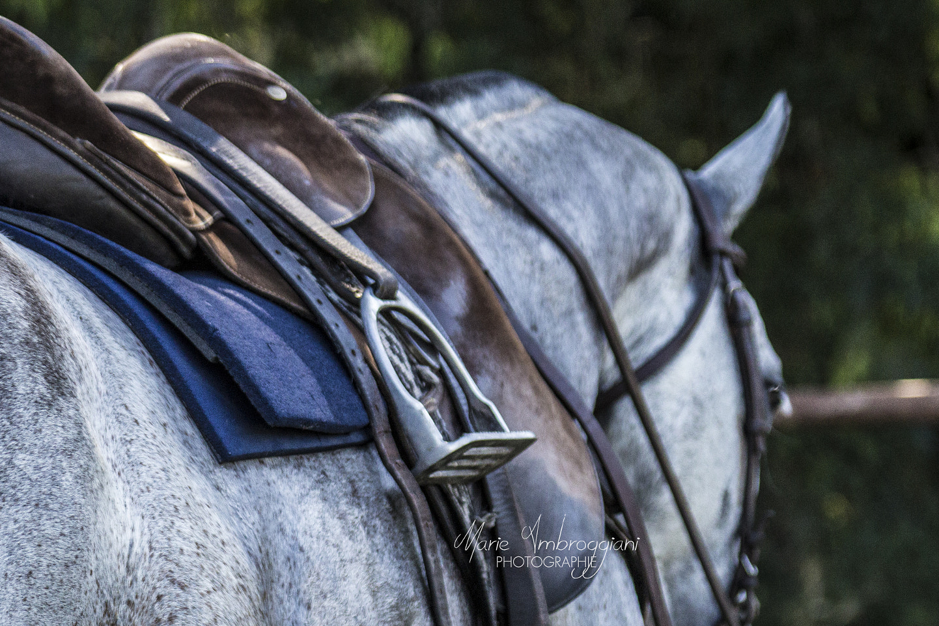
<question>What's the distance to the navy blue saddle pad at column 211, row 347 from the camera position?
a. 2.21m
b. 3.22m
c. 1.04m
d. 1.52m</question>
<answer>c</answer>
<question>Let me know the depth of the stirrup iron at column 420, row 420.
a. 1.11m
b. 1.81m
c. 2.96m
d. 4.84m</question>
<answer>a</answer>
<question>Between the navy blue saddle pad at column 211, row 347 and the stirrup iron at column 420, row 420, how far is it?
a. 0.10m
b. 0.15m
c. 0.07m
d. 0.21m</question>
<answer>b</answer>
